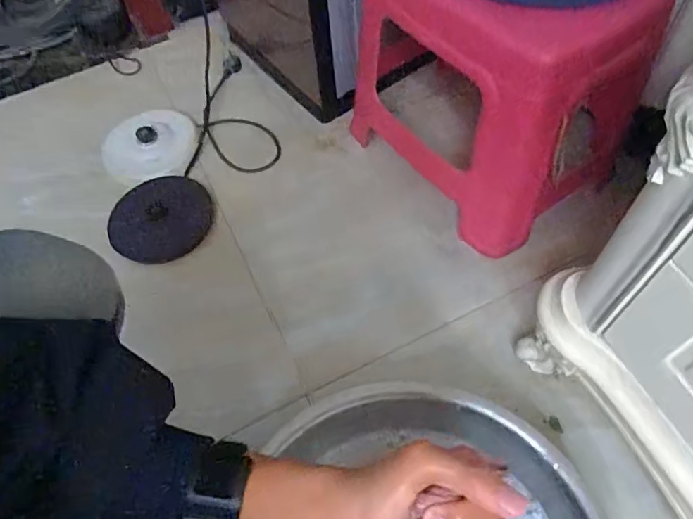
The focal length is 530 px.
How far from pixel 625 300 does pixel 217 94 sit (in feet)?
2.57

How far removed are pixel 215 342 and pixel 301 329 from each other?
0.12 m

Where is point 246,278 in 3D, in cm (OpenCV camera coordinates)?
(-14.3, 2.7, 75.4)

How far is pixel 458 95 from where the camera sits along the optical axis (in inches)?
34.42

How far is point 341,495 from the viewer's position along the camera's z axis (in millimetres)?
316

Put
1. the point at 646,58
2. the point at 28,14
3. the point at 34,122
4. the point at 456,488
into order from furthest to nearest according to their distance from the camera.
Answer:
1. the point at 28,14
2. the point at 34,122
3. the point at 646,58
4. the point at 456,488

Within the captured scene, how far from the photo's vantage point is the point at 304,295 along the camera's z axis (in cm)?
74.1

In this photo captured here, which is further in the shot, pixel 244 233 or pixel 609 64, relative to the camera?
pixel 244 233

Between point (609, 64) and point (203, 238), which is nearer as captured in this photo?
point (609, 64)

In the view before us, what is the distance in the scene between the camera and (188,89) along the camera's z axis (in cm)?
97.0

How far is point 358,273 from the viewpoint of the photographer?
0.76 m

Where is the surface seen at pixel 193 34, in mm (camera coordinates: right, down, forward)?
(-306, -450, 1053)

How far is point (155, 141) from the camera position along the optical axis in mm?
898

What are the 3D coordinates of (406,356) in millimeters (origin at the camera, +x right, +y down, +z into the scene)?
(78, 126, 684)

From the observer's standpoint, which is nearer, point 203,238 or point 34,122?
point 203,238

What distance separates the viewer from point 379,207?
828 mm

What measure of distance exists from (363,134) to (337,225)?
6.96 inches

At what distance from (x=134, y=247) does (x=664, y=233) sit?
698 mm

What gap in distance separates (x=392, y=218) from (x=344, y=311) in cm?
17.8

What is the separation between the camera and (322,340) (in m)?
0.70

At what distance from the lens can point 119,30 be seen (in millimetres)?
1167

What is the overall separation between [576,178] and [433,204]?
0.22 metres

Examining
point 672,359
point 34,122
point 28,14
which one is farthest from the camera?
point 28,14
